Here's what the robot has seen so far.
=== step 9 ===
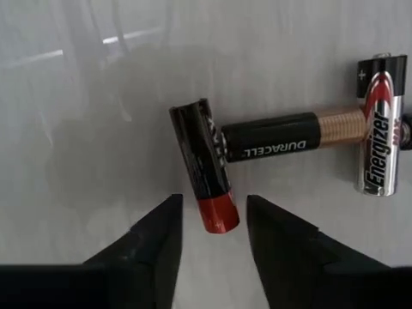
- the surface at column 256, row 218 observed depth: 92 mm.
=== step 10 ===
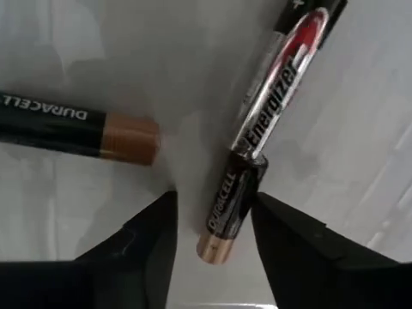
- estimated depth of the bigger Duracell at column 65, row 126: 74 mm.
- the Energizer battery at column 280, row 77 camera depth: 83 mm.
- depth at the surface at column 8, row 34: 70 mm.
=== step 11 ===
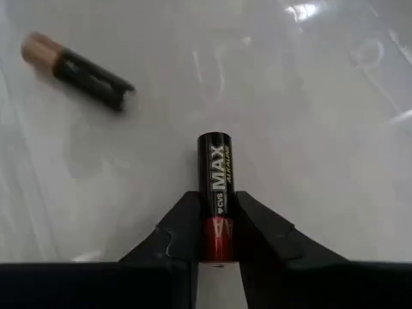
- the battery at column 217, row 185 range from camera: 96 mm.
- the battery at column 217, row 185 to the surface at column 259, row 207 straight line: 16 mm.
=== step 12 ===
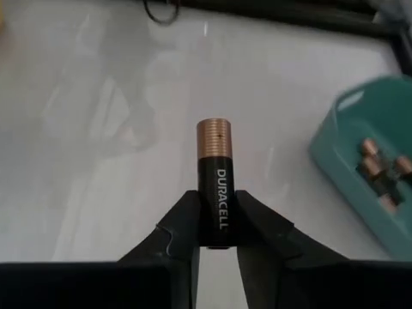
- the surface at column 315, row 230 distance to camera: 246 mm.
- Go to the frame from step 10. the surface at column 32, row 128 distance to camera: 72 mm.
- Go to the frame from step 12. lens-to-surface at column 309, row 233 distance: 244 mm.
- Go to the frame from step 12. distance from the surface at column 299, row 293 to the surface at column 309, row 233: 209 mm.
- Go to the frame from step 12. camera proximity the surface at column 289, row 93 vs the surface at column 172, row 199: The surface at column 172, row 199.
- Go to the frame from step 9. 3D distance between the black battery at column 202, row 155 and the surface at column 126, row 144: 32 mm.
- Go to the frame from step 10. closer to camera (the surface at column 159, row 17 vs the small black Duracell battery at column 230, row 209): The surface at column 159, row 17.
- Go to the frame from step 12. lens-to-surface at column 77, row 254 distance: 204 mm.
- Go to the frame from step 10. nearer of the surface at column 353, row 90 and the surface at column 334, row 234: The surface at column 334, row 234.
